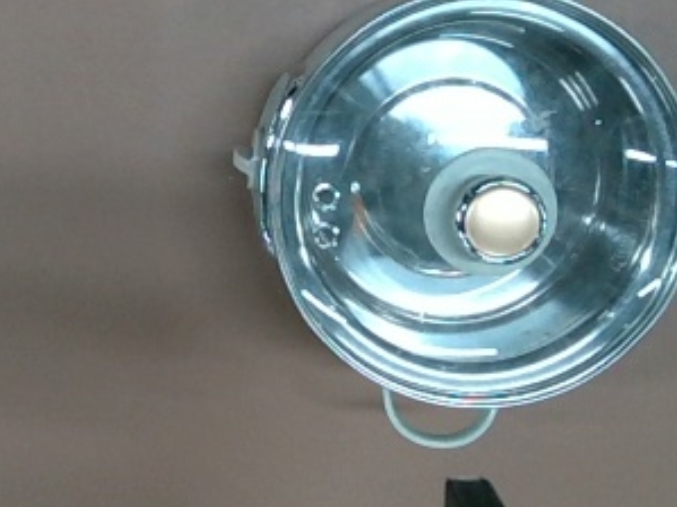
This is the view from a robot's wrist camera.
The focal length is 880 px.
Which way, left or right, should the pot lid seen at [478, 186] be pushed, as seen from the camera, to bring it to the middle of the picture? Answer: Left.
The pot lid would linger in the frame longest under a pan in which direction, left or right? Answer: Right.
